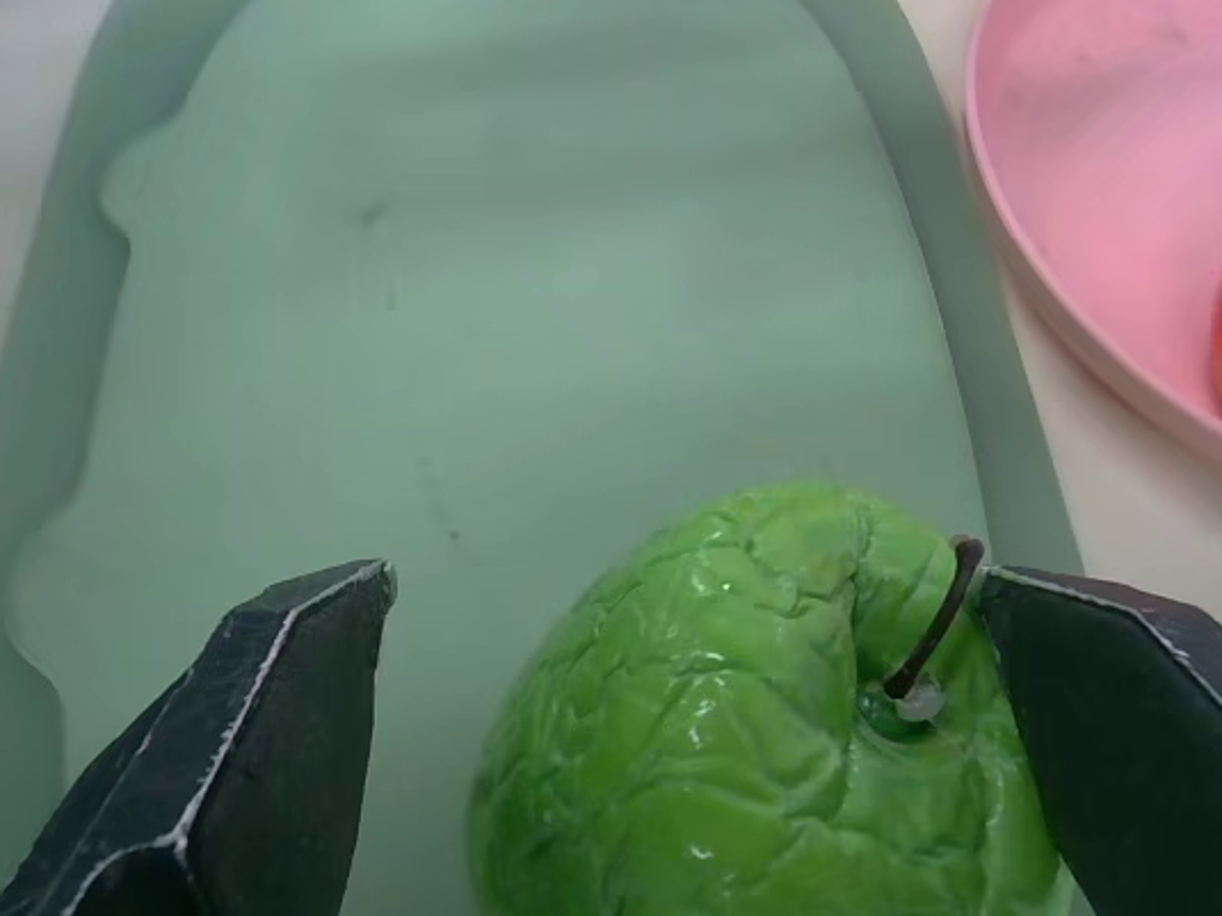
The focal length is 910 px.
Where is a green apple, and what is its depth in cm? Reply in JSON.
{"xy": [713, 812], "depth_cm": 7.6}
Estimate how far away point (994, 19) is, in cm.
20.9
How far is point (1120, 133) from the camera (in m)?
0.21
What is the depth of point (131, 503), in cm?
16.7
